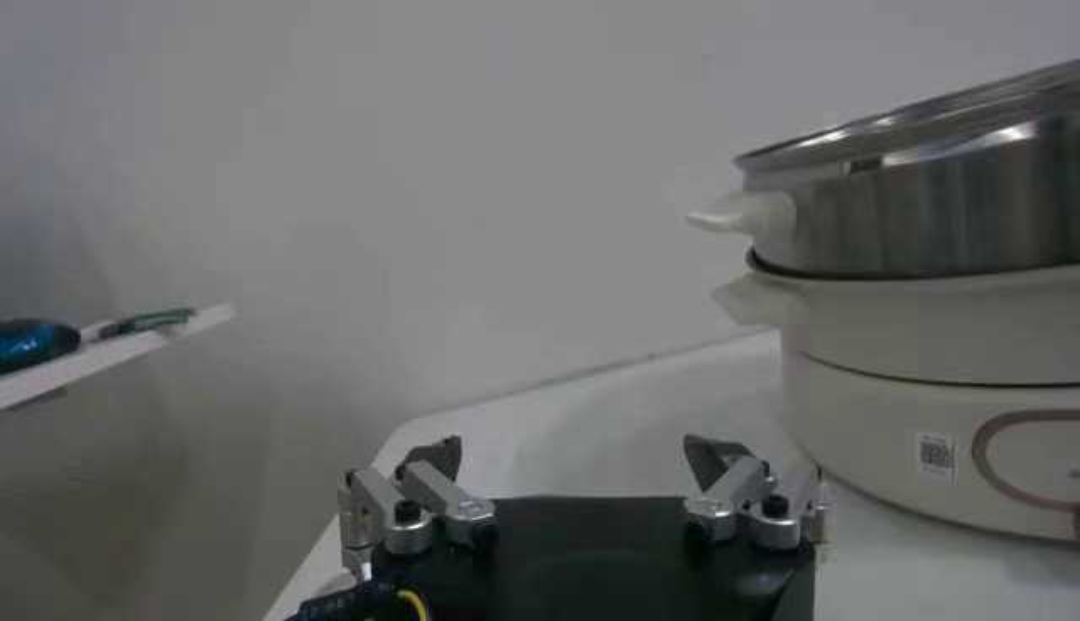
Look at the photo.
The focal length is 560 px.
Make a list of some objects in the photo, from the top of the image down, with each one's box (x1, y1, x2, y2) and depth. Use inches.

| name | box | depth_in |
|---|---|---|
| white electric cooker | [690, 61, 1080, 540] | 10.3 |
| stainless steel steamer pot | [690, 61, 1080, 278] | 9.2 |
| white shelf | [0, 305, 235, 410] | 15.4 |
| green object | [98, 307, 196, 339] | 20.4 |
| blue black tool | [0, 319, 81, 373] | 17.0 |

